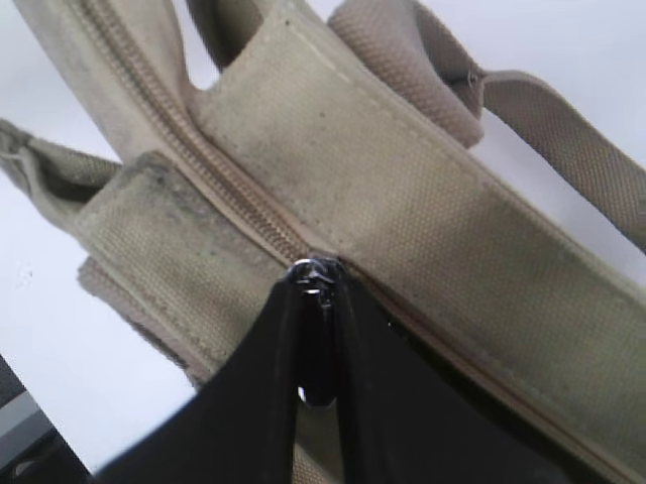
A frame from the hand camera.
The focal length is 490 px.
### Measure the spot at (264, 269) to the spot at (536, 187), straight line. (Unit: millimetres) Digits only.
189

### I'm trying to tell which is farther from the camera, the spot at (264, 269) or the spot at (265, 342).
spot at (264, 269)

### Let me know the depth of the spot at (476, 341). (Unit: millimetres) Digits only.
114

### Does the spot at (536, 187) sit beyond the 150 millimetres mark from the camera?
yes

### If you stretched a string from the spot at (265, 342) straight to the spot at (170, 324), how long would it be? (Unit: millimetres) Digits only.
31

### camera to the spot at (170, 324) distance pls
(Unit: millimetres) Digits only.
110

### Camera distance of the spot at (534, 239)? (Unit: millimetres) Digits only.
111

